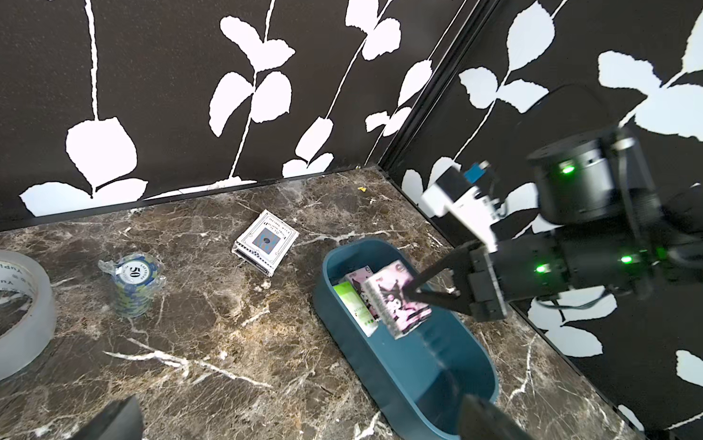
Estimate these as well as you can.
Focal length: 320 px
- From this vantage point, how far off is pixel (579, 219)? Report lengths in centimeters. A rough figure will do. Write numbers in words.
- Thirty centimetres.
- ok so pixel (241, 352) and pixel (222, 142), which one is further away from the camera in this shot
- Pixel (222, 142).
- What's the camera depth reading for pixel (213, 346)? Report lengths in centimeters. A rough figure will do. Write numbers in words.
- Thirty-three centimetres.
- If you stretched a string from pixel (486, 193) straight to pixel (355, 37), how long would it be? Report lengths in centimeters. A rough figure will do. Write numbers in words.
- Thirty-two centimetres.
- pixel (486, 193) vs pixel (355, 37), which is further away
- Pixel (355, 37).
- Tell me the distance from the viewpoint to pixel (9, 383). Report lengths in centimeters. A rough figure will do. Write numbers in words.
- Twenty-two centimetres.
